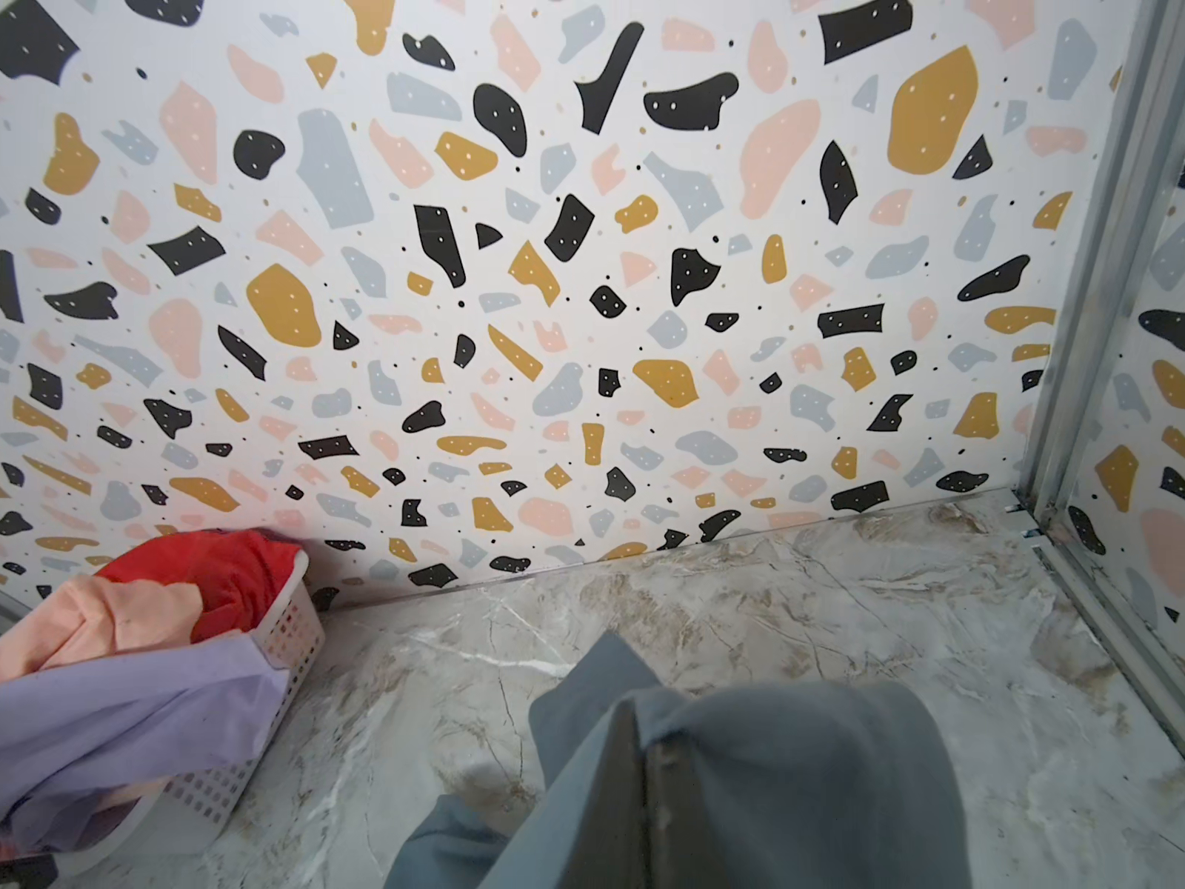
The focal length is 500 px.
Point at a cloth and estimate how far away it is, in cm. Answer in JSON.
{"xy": [99, 618], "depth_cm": 38.1}
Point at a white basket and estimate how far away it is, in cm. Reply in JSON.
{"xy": [173, 822], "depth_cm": 42.2}
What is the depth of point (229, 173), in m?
0.351
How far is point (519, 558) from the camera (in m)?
0.586
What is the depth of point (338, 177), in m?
0.353
